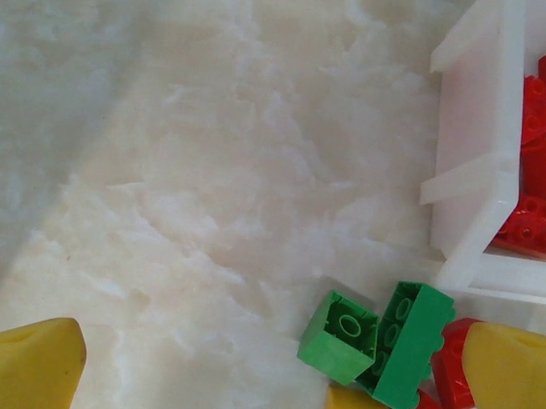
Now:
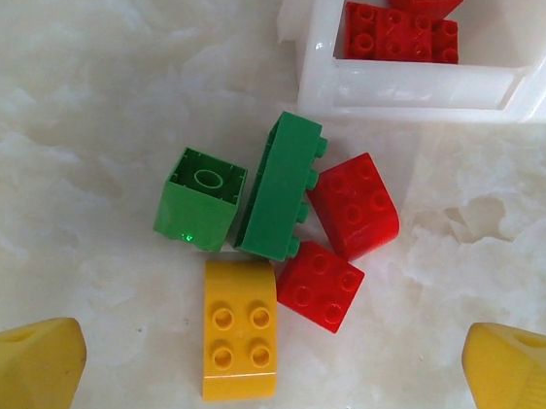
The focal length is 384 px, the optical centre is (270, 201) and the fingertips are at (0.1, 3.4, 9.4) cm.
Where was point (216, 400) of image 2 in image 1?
out of view
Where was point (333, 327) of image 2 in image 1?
out of view
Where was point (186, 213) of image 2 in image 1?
[329, 354]
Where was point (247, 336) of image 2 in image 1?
out of view
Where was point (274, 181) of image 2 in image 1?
[408, 343]
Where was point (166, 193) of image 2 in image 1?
[316, 335]
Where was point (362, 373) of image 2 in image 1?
out of view
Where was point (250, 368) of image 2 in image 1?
out of view
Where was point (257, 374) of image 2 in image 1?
out of view
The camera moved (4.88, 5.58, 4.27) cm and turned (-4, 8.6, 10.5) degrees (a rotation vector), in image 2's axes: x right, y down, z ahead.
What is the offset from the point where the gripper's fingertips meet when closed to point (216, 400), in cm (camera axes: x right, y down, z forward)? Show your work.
Match in image 1: out of view, so can't triangulate
Estimated depth ≈ 16.4 cm
Right of the camera = (x - centre x) · depth / focal length = (216 - 270) · 16.4 / 384 = -2.3 cm
Down from the camera = (y - centre y) · depth / focal length = (400 - 201) · 16.4 / 384 = 8.5 cm
From the fingertips = (right, down, depth) - fingertips = (-2.3, 8.5, 16.4) - (0.1, 3.4, 9.4) = (-2.4, 5.1, 7.0) cm
Would closing now pinch that exact spot? no
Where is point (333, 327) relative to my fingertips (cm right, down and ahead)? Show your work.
Match in image 1: out of view, so can't triangulate
Estimated depth ≈ 17.2 cm
Right of the camera = (x - centre x) · depth / focal length = (333 - 270) · 17.2 / 384 = 2.8 cm
Down from the camera = (y - centre y) · depth / focal length = (327 - 201) · 17.2 / 384 = 5.6 cm
From the fingertips = (right, down, depth) - fingertips = (2.8, 5.6, 17.2) - (0.1, 3.4, 9.4) = (2.7, 2.2, 7.8) cm
Would closing now pinch that exact spot? no
